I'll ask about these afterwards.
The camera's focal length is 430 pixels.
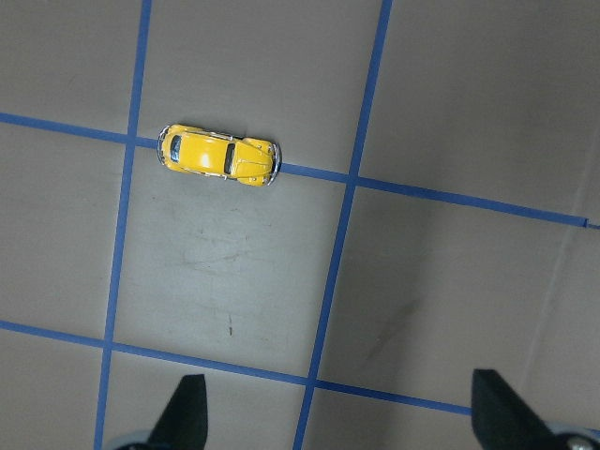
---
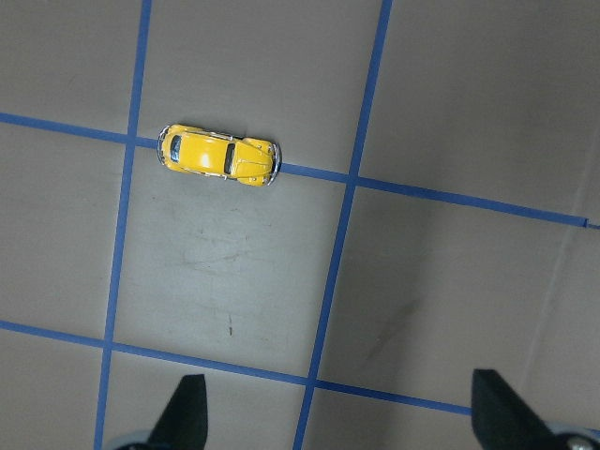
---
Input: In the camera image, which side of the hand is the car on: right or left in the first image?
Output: left
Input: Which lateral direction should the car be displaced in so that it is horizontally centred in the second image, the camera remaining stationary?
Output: right
